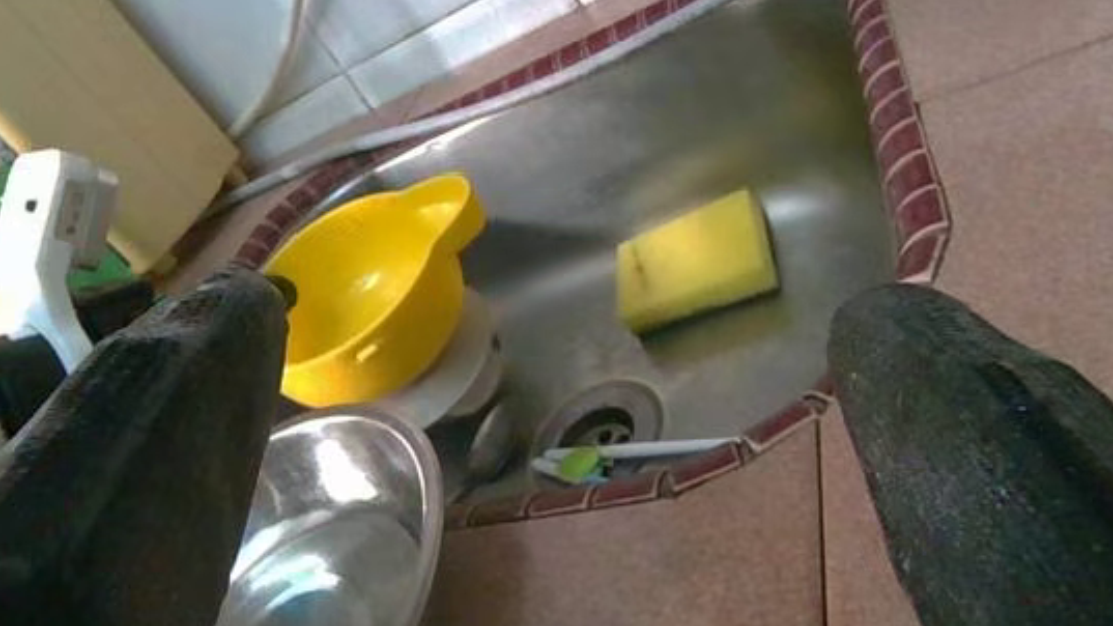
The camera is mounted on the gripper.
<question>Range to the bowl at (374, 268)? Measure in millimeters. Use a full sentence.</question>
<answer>The bowl at (374, 268) appears at a camera distance of 414 millimeters.</answer>
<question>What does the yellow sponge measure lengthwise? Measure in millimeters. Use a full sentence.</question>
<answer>Measured along its longest side, the yellow sponge is about 97 millimeters.</answer>
